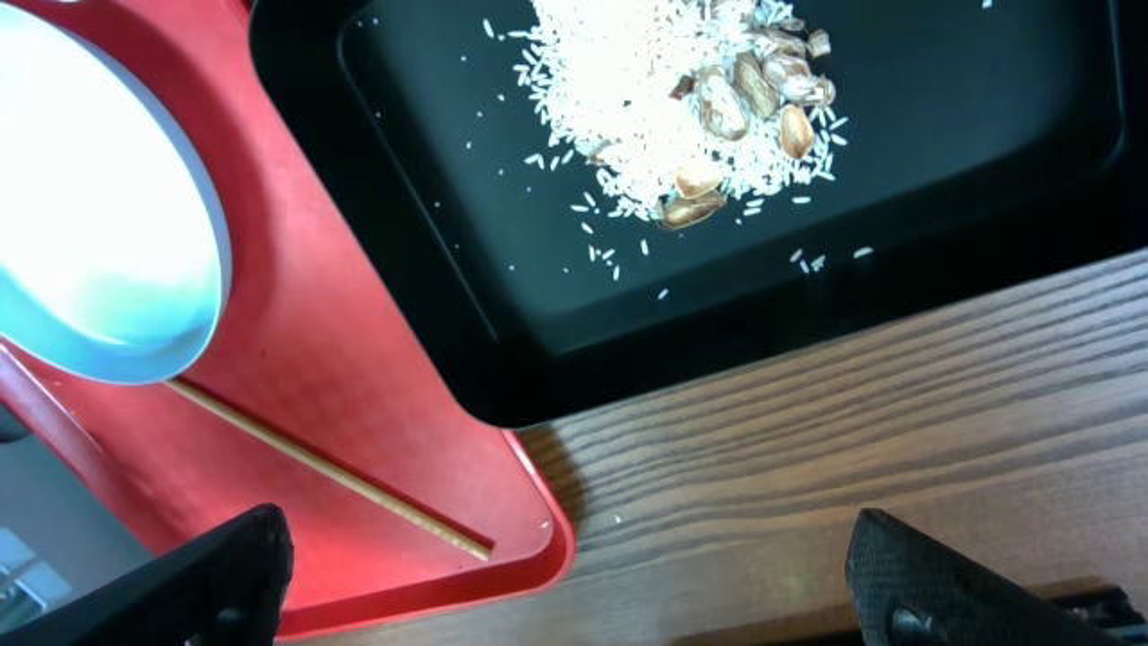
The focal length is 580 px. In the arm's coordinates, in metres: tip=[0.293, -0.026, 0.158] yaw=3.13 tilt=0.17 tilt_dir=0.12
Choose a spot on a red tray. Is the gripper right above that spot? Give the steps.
Red tray: pixel (316, 361)
Where the gripper would land: (638, 235)
Error right in the image ≈ -0.165 m
Error up in the image ≈ -0.080 m
Image right, in the arm's axes = (cos(yaw), sin(yaw)) = (cos(3.13), sin(3.13)) = (-1.000, 0.012)
Image up, in the arm's axes = (-sin(yaw), cos(yaw)) = (-0.012, -1.000)
Move = error right × image right + error up × image up = -0.165 × (-1.000, 0.012) + (-0.080) × (-0.012, -1.000) = (0.166, 0.078) m
Goal = tip + move = (0.293, -0.026) + (0.166, 0.078) = (0.459, 0.052) m
Distance to move = √(0.166² + 0.078²) = 0.183 m
Lined up (within 0.02 m)? 0.183 ≥ 0.02, so no
